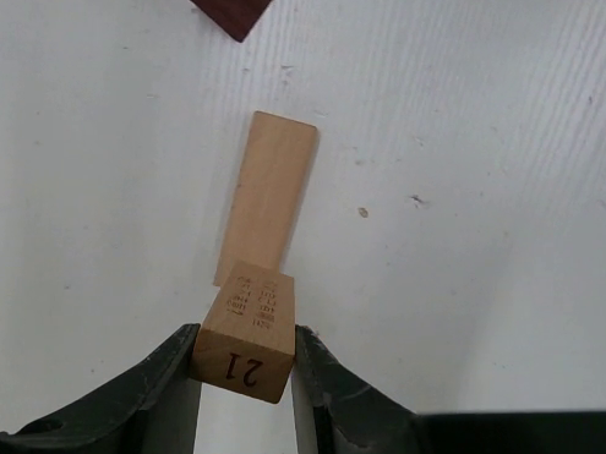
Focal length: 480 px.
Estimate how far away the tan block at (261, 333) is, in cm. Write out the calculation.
True size: about 2.4 cm
Edges: (207, 315), (294, 344)
Size in the image = sqrt((294 - 207)^2 + (344 - 315)^2) = 92 px
Distance from the camera = focal length * true size / size in the image = 480 * 2.4 / 92 = 12.5 cm
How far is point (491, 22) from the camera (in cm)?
20.8
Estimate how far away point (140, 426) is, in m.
0.083
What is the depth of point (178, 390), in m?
0.116
